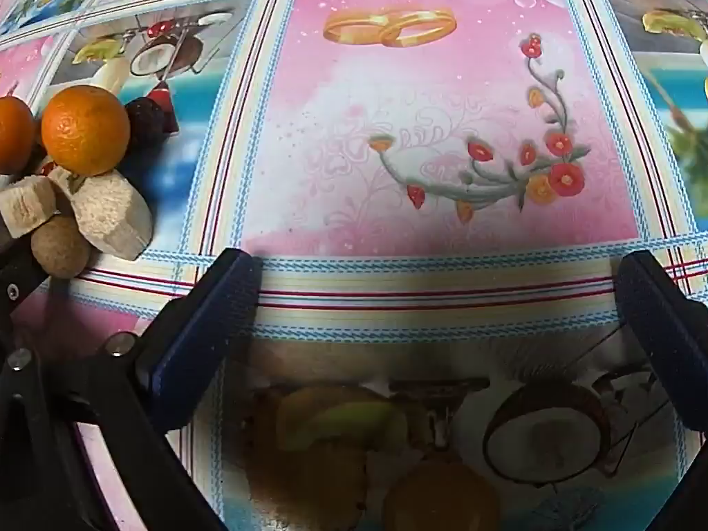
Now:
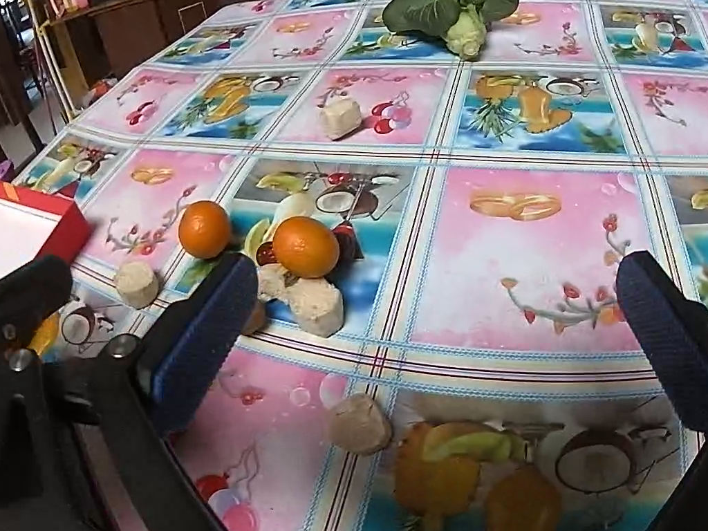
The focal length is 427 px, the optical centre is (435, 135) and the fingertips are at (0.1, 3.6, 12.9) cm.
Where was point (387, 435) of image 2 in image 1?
[222, 412]
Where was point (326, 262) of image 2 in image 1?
[112, 146]
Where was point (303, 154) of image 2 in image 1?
[126, 10]
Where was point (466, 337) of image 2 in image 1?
[319, 240]
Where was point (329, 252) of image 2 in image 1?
[116, 129]
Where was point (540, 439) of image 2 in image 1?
[453, 407]
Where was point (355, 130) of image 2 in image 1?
out of view
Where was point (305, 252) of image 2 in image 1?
[71, 137]
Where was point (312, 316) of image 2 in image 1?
[100, 233]
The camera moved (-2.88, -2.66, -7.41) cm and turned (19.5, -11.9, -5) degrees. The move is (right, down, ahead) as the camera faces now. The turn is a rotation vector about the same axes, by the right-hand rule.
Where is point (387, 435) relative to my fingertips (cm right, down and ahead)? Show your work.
In image 1: (222, 412)
Lens distortion: significant, but it mostly cancels in the depth
Without the rotation = (222, 412) rotated by (-19.5, 11.9, 5) degrees = (239, 616)
Shift in y = 616 - 435 = 181 px
Pixels from centre = 616 - 135 = 481 px
Depth = (focal length * move down - pixels from centre * move ahead) / shift = (427 * (-2.66) - 481 * (-7.41)) / 181 = (-1135.82 - (-3564.21)) / 181 = 2428.39 / 181 = 13.4 cm
Right of the camera ~ -1.9 cm
Down from the camera ~ 11.6 cm
From the fingertips = (right, down, depth) - fingertips = (-1.9, 11.6, 13.4) - (0.1, 3.6, 12.9) = (-2.0, 8.0, 0.5) cm
Is that point where the fingertips would close? no
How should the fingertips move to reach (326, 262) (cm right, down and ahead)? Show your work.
In image 1: (112, 146)
Lens distortion: too large to triangulate
Depth by eye ~ 18.9 cm
Right of the camera ~ -5.1 cm
Down from the camera ~ 6.0 cm
From the fingertips = (right, down, depth) - fingertips = (-5.1, 6.0, 18.9) - (0.1, 3.6, 12.9) = (-5.2, 2.4, 6.0) cm
Is that point where the fingertips would close? no
